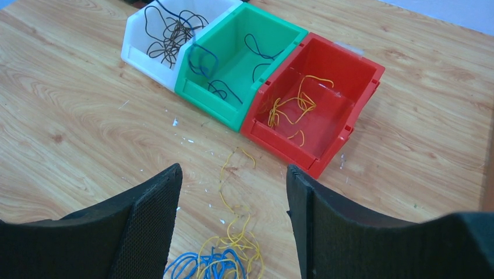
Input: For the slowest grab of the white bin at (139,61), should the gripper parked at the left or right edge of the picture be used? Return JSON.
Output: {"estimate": "right"}
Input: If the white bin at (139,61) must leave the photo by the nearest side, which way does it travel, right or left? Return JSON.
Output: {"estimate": "left"}
